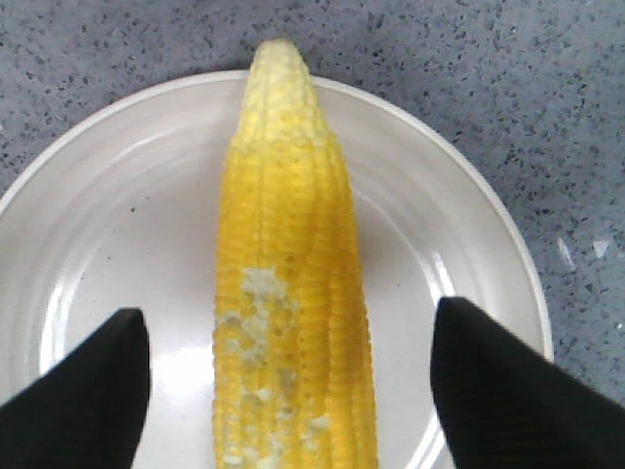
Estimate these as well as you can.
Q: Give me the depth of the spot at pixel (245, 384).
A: 6.5 inches.
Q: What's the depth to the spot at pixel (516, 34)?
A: 8.7 inches.
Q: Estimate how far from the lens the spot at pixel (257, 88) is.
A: 6.8 inches.
